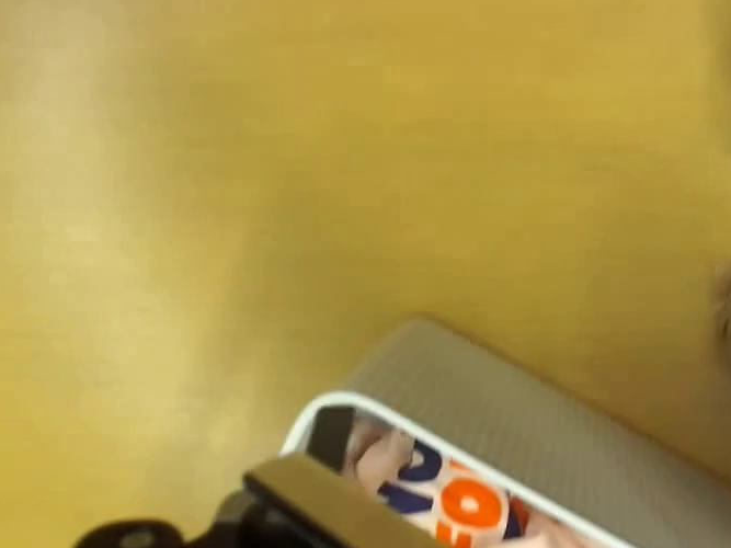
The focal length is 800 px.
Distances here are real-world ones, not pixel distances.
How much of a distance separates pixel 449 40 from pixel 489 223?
0.347ft

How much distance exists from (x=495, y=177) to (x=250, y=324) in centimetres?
19.2

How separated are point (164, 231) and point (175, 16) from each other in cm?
13.4

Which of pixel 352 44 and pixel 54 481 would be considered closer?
pixel 352 44

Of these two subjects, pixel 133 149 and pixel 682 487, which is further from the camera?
pixel 133 149

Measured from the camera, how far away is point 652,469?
1.450 ft

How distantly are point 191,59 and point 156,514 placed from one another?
333mm

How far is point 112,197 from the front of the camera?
1.784ft

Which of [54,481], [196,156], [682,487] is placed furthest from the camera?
[54,481]

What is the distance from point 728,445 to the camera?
0.473 m

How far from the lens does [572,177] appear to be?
457mm

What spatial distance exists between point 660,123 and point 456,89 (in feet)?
0.376

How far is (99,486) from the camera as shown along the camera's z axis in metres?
0.617

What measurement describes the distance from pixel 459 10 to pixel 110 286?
29.7 centimetres

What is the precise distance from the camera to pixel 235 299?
1.773ft

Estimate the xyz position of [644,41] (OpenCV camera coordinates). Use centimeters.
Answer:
(14.9, -12.4, 42.7)

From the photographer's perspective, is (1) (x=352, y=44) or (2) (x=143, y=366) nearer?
(1) (x=352, y=44)

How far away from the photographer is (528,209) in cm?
46.9

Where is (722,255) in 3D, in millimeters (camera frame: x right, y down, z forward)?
(203, -10, 445)

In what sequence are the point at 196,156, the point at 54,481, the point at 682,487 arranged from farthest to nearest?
the point at 54,481
the point at 196,156
the point at 682,487

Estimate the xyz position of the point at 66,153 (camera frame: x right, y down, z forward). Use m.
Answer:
(-0.194, -0.077, 0.545)

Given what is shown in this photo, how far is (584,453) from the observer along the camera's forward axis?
420mm

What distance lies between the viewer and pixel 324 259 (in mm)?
514
